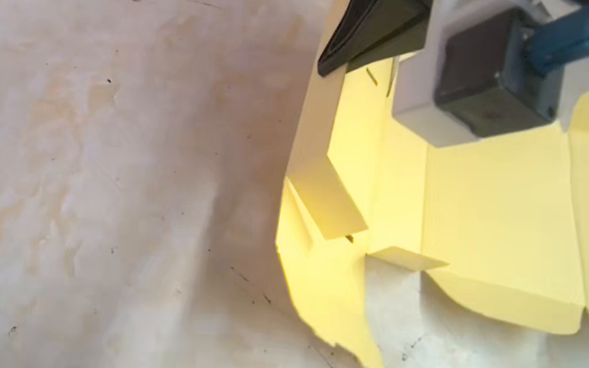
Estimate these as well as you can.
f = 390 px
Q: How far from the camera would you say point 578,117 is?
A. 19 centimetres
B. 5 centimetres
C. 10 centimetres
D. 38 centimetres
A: D. 38 centimetres
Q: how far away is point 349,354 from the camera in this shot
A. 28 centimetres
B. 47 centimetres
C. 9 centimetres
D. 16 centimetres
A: A. 28 centimetres
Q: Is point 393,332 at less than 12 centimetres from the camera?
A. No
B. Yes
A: A. No
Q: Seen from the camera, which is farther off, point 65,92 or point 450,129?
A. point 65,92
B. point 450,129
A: A. point 65,92
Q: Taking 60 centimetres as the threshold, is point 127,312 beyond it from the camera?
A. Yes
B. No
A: B. No
